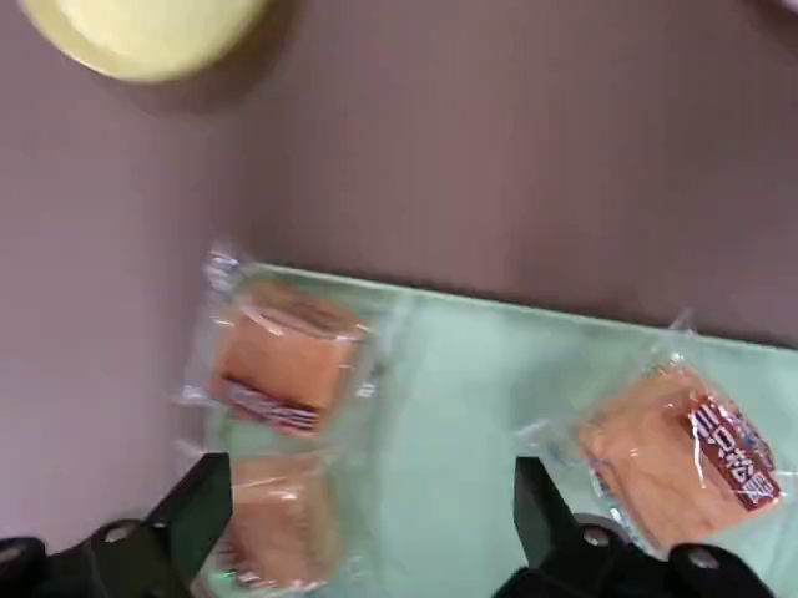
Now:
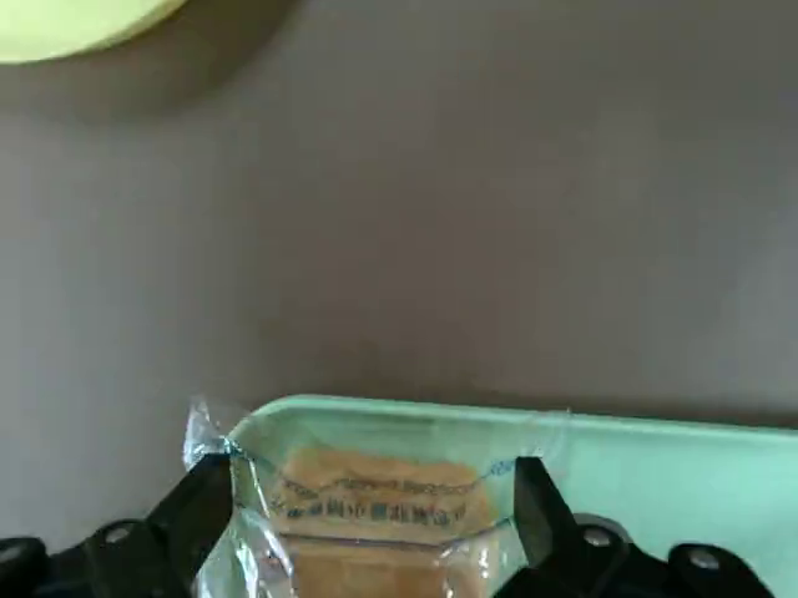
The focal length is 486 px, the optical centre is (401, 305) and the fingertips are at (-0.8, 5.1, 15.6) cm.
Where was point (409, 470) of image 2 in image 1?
[314, 301]
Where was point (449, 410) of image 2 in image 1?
[344, 278]
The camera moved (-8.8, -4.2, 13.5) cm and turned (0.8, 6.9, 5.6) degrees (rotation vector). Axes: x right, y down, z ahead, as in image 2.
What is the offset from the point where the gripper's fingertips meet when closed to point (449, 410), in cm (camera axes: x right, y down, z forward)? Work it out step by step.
Match in image 1: (344, 278)
Lens distortion: small
With the camera's turn undone = (344, 278) rotated by (-0.8, -6.9, -5.6) degrees = (282, 293)
Parallax in x = 282 - 449 = -167 px
Pixels from centre = 282 - 401 = -119 px
Depth = (focal length · move right - pixels from centre · move ahead) / parallax = (486 · (-8.8) - (-119) · 13.5) / (-167) = (-4276.8 - (-1606.5)) / (-167) = -2670.3 / (-167) = 16.0 cm
Right of the camera = (x - centre x) · depth / focal length = (449 - 401) · 16.0 / 486 = 1.6 cm
Down from the camera = (y - centre y) · depth / focal length = (410 - 305) · 16.0 / 486 = 3.5 cm
From the fingertips = (right, down, depth) - fingertips = (1.6, 3.5, 16.0) - (-0.8, 5.1, 15.6) = (2.4, -1.6, 0.4) cm
Between the fingers? maybe
